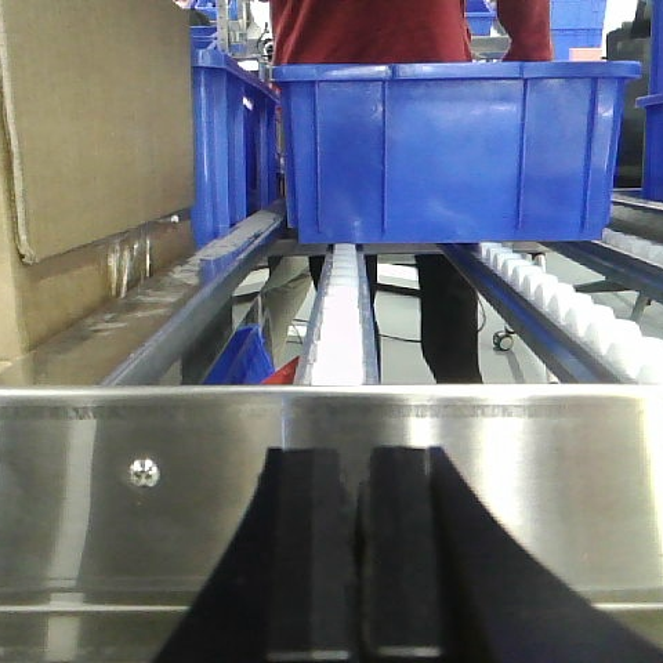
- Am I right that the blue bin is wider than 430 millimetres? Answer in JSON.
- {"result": false}
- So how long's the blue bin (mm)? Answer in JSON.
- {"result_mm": 342}
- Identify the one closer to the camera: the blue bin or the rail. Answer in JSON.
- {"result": "rail"}
